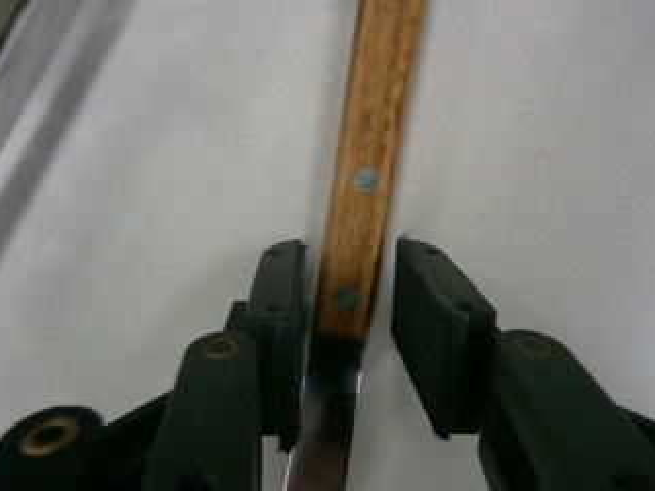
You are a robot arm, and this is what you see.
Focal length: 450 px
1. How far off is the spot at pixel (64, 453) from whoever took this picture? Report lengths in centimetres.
5.1 centimetres
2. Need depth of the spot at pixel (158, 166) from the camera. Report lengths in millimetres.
113 millimetres
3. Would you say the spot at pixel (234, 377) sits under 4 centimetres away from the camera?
no
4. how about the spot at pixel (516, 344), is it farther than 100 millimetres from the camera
no
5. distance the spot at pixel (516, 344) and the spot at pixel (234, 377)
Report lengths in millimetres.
43 millimetres
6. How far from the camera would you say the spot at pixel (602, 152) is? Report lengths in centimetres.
11.7 centimetres
